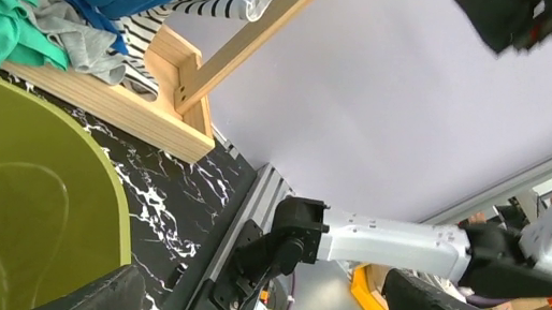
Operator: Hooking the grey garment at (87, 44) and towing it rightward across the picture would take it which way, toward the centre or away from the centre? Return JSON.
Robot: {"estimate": "toward the centre"}
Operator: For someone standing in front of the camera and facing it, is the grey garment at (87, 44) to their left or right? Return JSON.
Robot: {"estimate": "right"}
